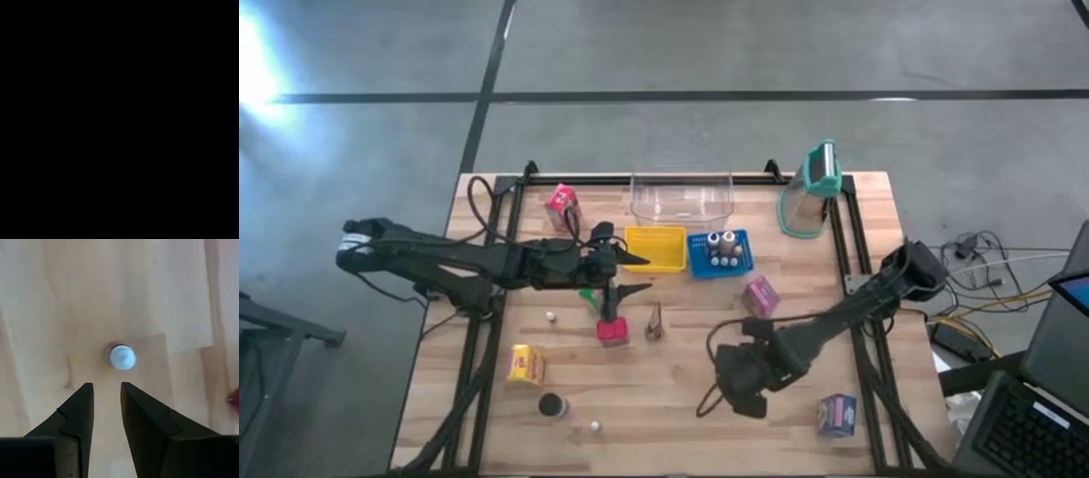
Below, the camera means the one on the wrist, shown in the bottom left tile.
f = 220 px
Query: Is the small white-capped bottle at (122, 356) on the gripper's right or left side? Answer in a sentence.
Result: Relative to the gripper, the small white-capped bottle at (122, 356) is on the right.
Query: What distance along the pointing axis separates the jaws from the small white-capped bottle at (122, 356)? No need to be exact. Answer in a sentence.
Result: The approach-axis offset between the TCP and the small white-capped bottle at (122, 356) is 0.05 metres.
